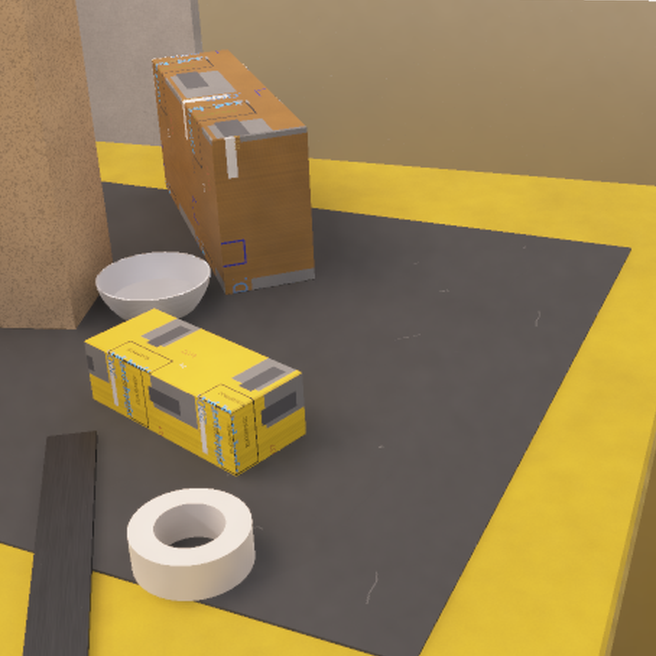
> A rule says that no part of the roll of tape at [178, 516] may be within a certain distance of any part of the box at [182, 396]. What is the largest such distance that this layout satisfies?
3.6 cm
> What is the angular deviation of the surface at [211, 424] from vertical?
0 degrees
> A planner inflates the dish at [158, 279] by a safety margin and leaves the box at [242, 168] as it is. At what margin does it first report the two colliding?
0.8 cm
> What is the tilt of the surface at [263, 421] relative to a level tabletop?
90 degrees
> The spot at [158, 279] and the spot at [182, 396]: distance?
20.5 cm
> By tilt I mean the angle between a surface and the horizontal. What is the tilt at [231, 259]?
90 degrees
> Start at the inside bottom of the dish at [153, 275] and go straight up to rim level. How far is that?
1.6 cm
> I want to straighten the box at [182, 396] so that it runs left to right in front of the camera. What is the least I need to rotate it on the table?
43 degrees
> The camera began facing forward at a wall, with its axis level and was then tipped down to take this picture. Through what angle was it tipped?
28 degrees
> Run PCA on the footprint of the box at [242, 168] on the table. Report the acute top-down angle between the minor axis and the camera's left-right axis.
16 degrees
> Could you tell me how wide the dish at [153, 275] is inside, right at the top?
7.1 cm
